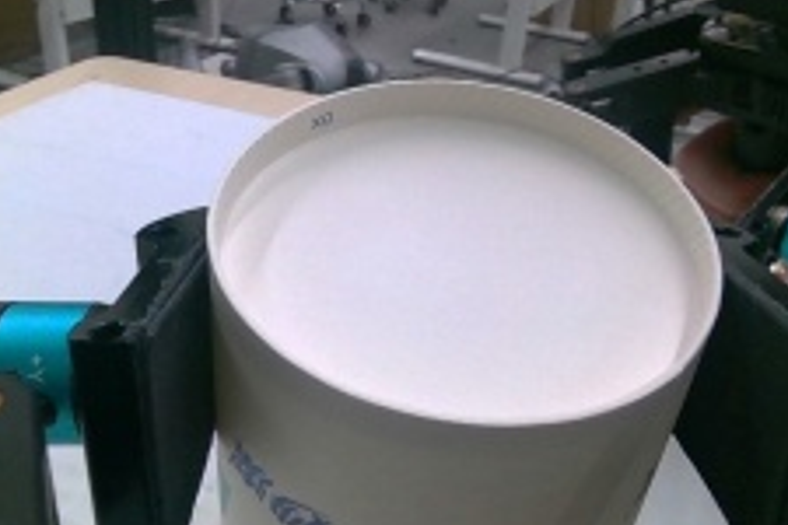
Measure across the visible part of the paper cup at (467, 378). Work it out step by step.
Actual span ≈ 5.0 cm
Opposite edges: (218, 378), (688, 378)
Apparent span = 688 − 218 = 470 px
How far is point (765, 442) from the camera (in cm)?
8.2
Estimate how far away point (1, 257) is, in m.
0.387
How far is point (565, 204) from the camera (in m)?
0.096
